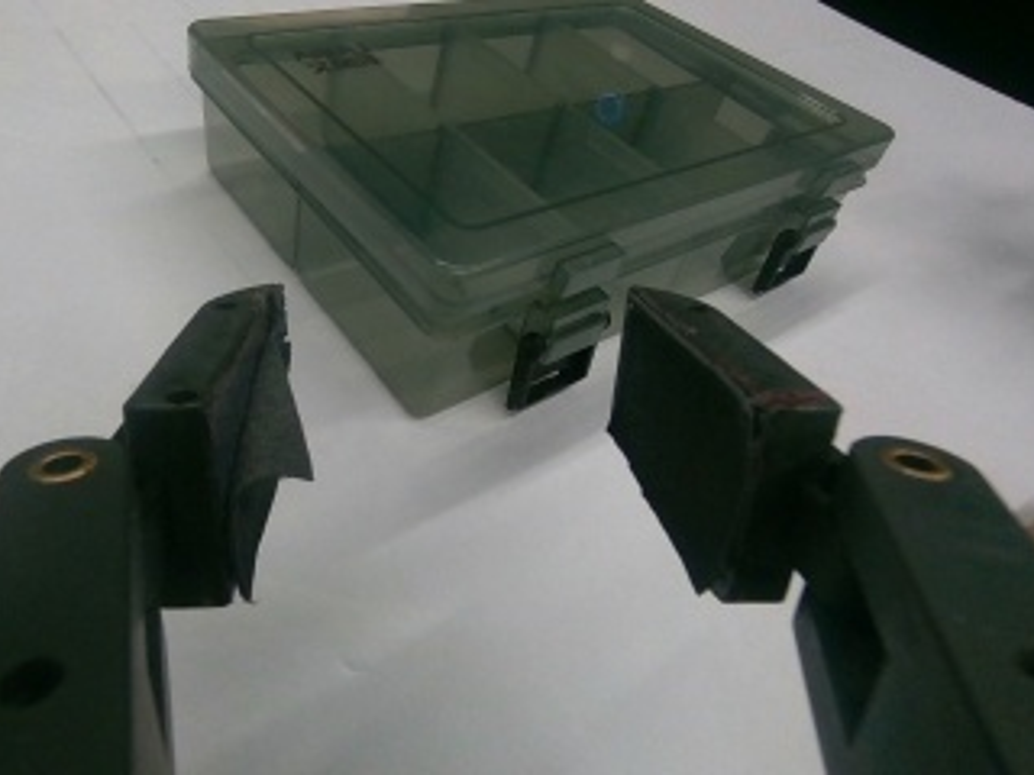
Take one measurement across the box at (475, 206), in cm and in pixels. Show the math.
Actual span: about 20.6 cm
Opposite edges: (253, 221), (863, 180)
Span in pixels = sqrt((863 - 253)^2 + (221 - 180)^2) = 611 px
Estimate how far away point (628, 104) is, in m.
0.25
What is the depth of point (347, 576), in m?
0.15
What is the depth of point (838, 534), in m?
0.07
